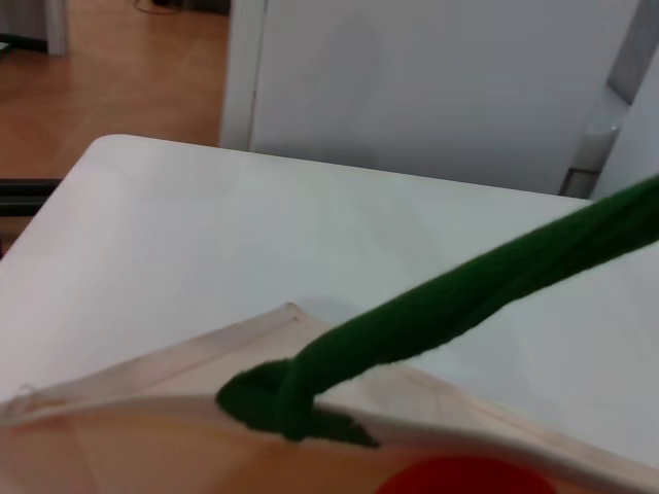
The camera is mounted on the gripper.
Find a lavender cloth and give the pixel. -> I don't see a lavender cloth.
Give the pixel coordinates of a white table. -> (185, 238)
What's the z-distance of the spot at (278, 41) from the camera? No need to be exact. Tell me briefly. -> Its depth is about 623 mm.
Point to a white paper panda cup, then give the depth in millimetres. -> I can't tell, because I don't see any white paper panda cup.
